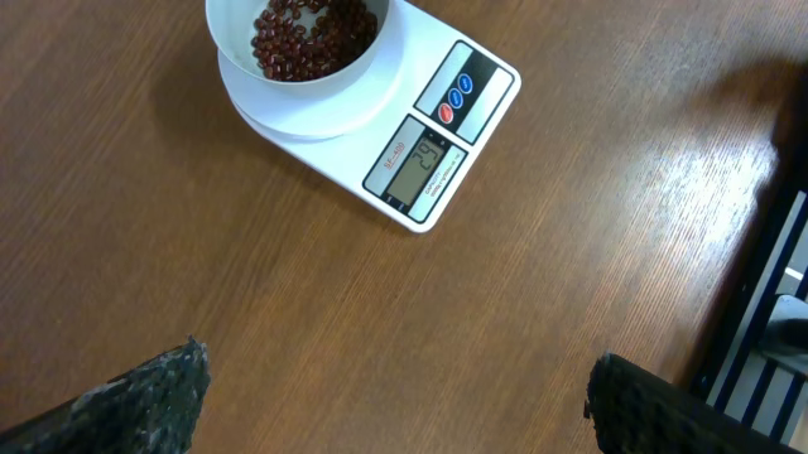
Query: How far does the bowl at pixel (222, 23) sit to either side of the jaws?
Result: Left: 12.0 centimeters.
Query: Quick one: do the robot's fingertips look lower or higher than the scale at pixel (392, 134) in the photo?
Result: Lower.
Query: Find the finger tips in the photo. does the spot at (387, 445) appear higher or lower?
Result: Lower.
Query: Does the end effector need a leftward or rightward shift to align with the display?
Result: Right.
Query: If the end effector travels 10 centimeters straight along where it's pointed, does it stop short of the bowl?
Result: Yes.
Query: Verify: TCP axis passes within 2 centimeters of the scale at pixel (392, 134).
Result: Yes.
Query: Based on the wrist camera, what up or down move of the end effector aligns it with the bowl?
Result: Up: 7.5 centimeters.
